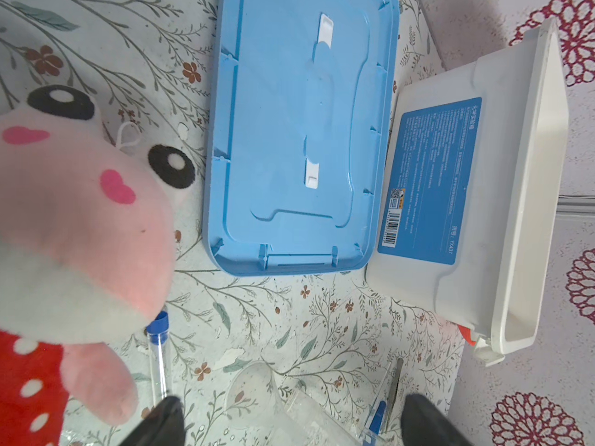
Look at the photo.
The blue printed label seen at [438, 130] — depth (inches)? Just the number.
14.9
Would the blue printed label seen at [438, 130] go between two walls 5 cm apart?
No.
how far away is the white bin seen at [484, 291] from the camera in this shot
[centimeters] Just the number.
30.7
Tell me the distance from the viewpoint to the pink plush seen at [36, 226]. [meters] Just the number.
0.118
